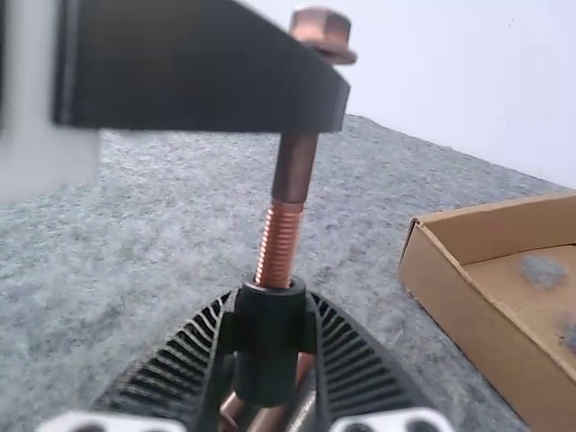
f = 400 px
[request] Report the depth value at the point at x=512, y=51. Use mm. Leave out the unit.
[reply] 359
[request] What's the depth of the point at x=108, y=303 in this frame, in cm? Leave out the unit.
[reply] 20.4
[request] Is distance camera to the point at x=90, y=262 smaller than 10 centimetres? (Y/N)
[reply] N
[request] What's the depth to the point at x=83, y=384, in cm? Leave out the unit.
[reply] 16.6
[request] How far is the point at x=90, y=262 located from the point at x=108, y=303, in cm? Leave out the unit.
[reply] 3.7
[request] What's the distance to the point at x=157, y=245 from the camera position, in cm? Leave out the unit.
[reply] 24.6
